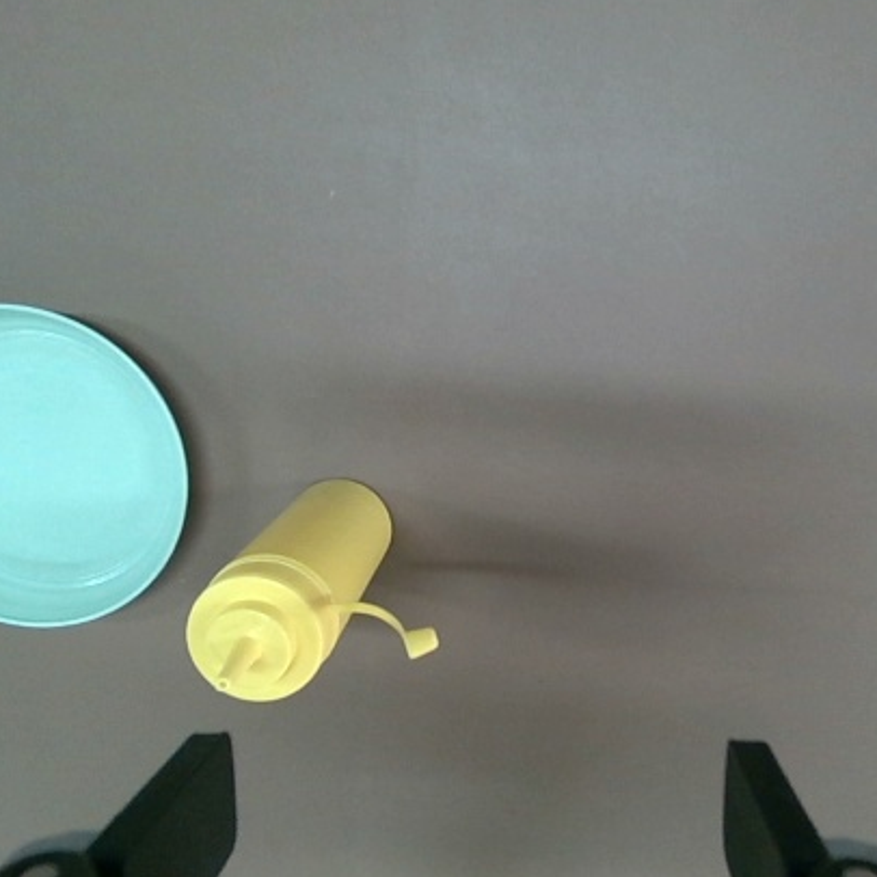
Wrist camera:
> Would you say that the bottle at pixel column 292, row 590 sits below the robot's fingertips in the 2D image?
no
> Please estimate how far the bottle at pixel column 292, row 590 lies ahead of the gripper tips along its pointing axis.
20.2 cm
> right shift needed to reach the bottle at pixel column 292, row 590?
no
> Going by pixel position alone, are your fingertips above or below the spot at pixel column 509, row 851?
above
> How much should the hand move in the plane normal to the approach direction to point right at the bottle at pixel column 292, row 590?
9.7 cm to the left, 2.4 cm down
